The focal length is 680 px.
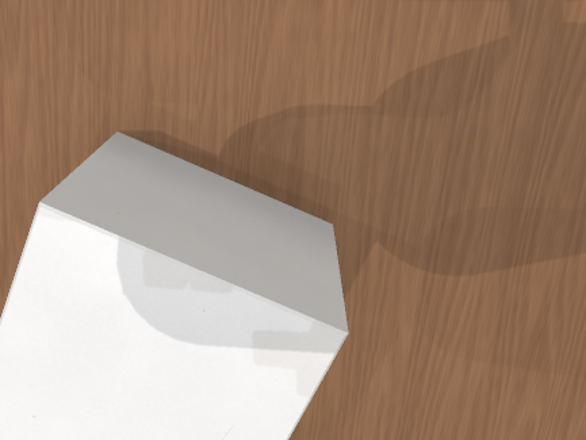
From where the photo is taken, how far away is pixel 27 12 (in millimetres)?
225

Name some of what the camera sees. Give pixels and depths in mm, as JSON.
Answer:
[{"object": "box", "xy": [150, 339], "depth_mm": 177}]

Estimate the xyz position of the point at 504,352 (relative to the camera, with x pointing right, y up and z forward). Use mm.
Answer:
(80, -51, 270)

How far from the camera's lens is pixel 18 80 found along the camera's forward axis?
23.3 cm

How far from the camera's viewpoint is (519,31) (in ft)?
0.749

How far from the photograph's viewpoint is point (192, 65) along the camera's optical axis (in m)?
0.232

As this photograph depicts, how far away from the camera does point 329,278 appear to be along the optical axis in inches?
8.01

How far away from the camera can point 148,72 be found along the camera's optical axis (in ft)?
0.762

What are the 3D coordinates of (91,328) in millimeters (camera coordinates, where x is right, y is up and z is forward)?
(-54, -29, 176)

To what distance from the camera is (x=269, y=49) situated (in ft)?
0.754

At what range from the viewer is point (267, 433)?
0.612 ft
